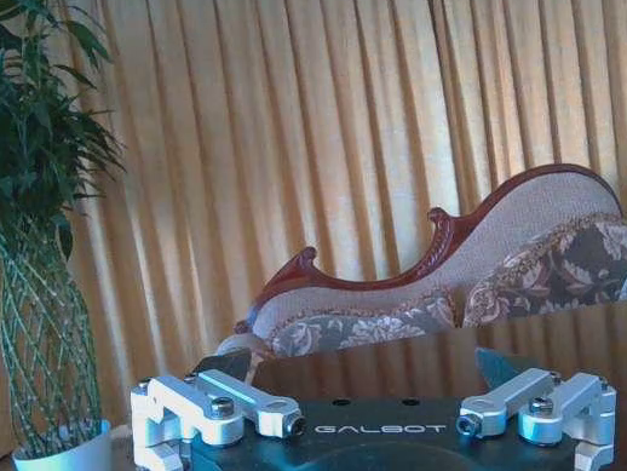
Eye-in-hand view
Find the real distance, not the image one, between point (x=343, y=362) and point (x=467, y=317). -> 112.3 centimeters
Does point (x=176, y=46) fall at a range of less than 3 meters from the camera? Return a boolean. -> True
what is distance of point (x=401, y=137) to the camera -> 247.3 centimeters
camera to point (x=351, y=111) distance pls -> 246.7 centimeters
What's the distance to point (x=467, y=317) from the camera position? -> 172.7 centimeters
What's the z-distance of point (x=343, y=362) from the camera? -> 74.0 centimeters
